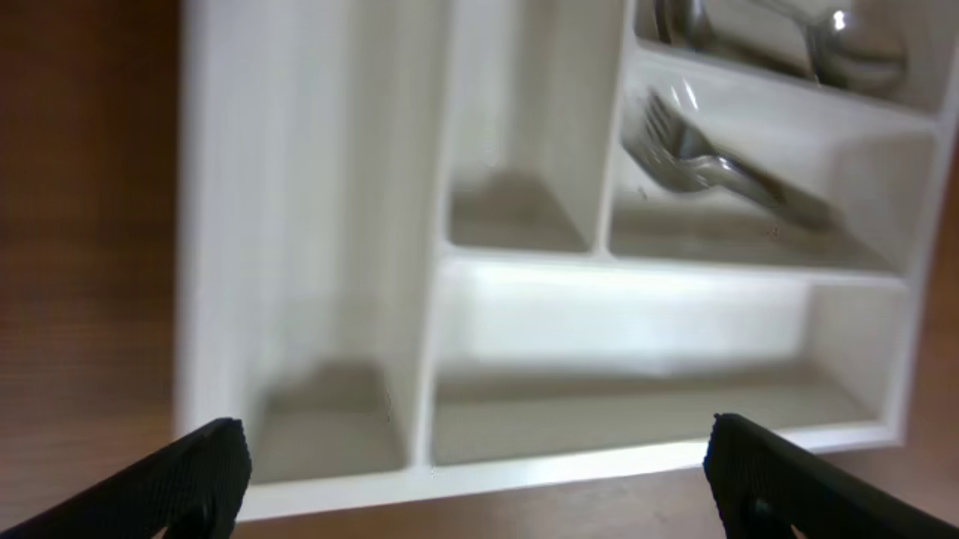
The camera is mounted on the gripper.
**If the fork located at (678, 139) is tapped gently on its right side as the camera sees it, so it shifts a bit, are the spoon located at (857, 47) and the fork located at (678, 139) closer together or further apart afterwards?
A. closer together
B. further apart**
B.

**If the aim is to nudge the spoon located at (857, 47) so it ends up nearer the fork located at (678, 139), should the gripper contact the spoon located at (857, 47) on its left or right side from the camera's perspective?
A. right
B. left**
A.

